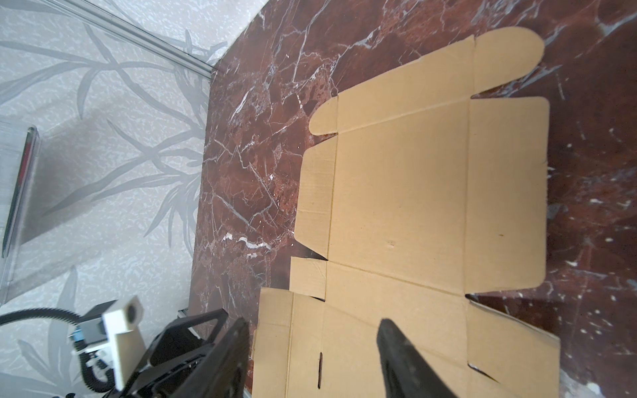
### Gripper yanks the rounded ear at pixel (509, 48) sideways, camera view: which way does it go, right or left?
Left.

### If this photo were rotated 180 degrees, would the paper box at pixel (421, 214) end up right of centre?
No.

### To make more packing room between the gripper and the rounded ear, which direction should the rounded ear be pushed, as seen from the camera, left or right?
Right.

